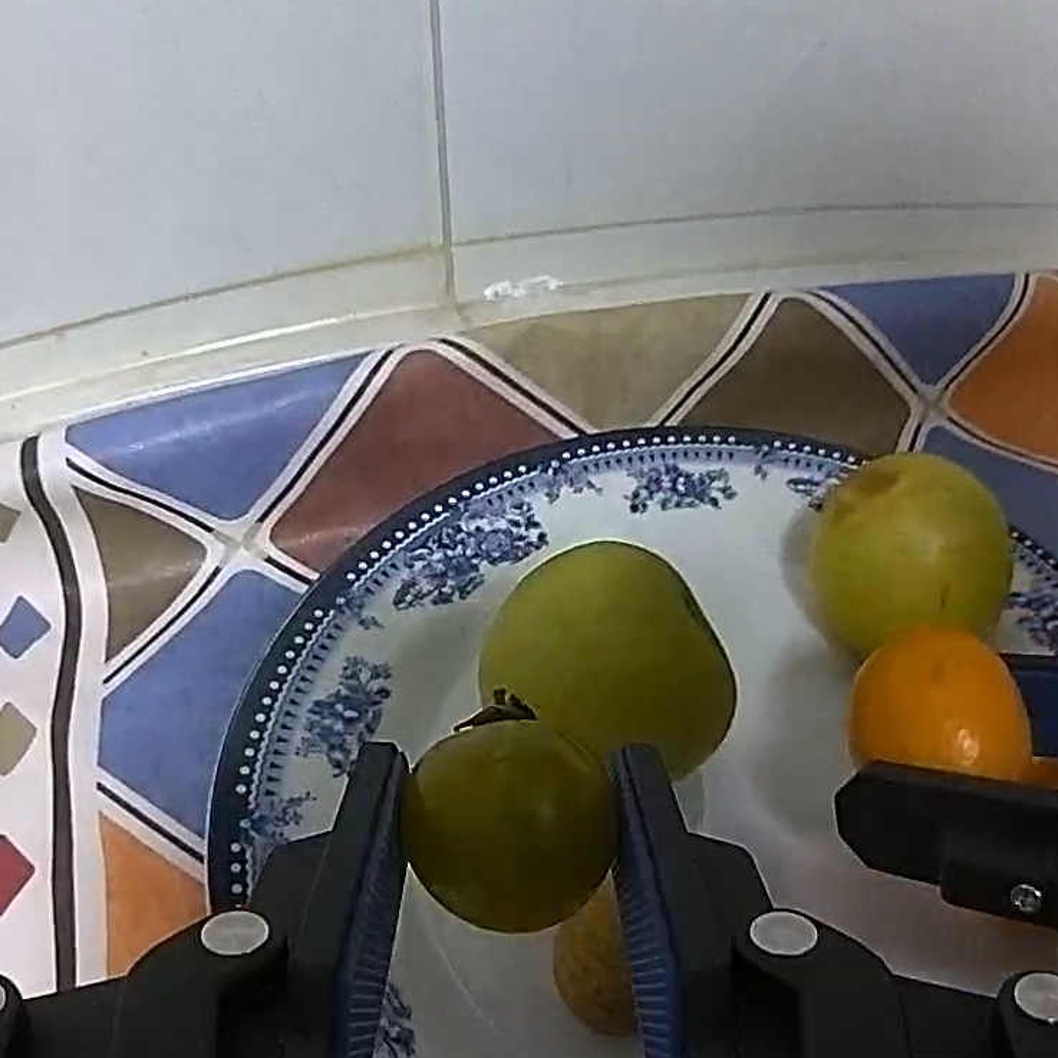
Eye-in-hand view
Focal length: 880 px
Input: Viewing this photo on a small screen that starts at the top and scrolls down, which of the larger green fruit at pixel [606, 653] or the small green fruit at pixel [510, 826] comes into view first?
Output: The larger green fruit
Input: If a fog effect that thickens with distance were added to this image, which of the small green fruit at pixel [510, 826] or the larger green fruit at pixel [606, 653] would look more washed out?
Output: The larger green fruit
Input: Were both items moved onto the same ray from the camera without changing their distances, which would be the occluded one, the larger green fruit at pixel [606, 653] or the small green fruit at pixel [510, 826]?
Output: The larger green fruit
